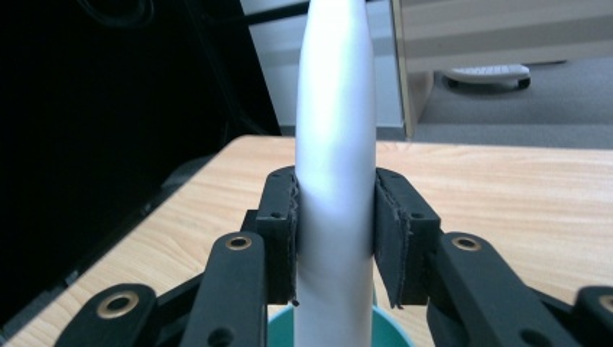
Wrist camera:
In three-dimensional space, how far apart are pixel [532, 22] and pixel [470, 152]?
[A] 658 millimeters [B] 993 millimeters
B

Of pixel [49, 265] and pixel [401, 331], which one is farther from the camera?
[A] pixel [401, 331] [B] pixel [49, 265]
B

Pixel [190, 19] or pixel [470, 152]: which one is farther away from the camera?
[A] pixel [470, 152] [B] pixel [190, 19]
B

Straight-line distance, pixel [519, 204] to pixel [49, 265]?
[A] 549 millimeters [B] 1185 millimeters [C] 254 millimeters
B

